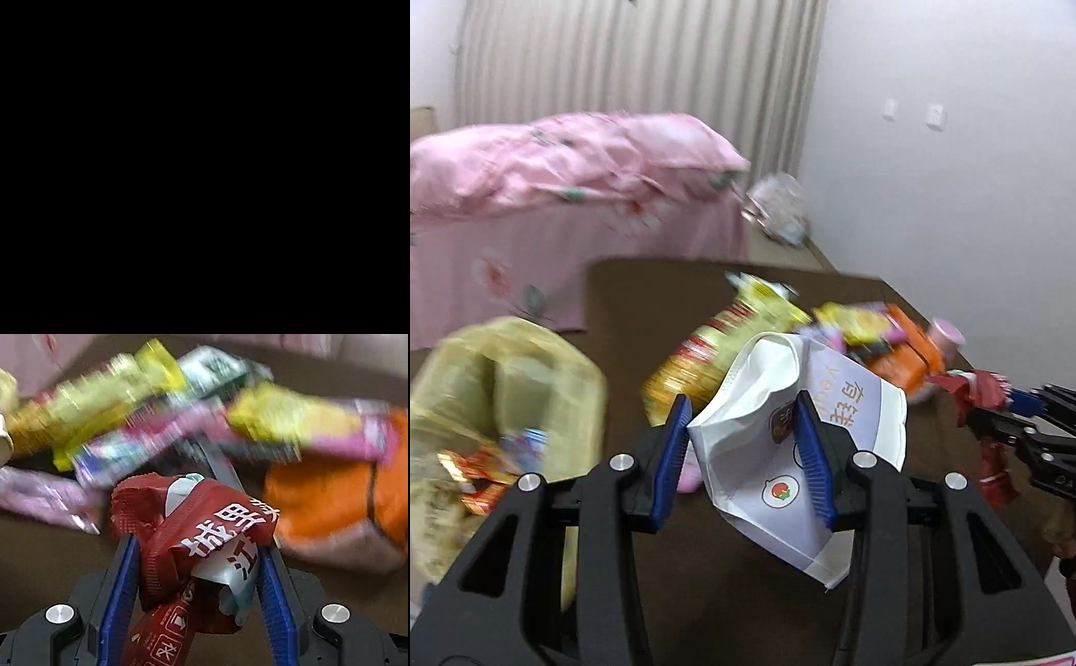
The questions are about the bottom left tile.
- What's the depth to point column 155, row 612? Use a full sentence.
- Point column 155, row 612 is at a depth of 0.106 m.
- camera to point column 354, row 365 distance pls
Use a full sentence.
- Point column 354, row 365 is at a depth of 0.426 m.
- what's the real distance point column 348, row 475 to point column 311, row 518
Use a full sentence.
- The estimated distance from point column 311, row 518 to point column 348, row 475 is 0.042 m.
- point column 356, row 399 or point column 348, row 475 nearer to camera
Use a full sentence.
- Between point column 348, row 475 and point column 356, row 399, the nearer to the camera turns out to be point column 348, row 475.
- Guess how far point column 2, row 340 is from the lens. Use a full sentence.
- The camera is separated from point column 2, row 340 by 0.753 m.
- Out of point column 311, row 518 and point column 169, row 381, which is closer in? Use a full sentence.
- Looking at point column 311, row 518 and point column 169, row 381, what sits nearer the lens is point column 311, row 518.
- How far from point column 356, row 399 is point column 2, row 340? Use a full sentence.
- Going straight from point column 2, row 340 to point column 356, row 399 covers 0.809 m.
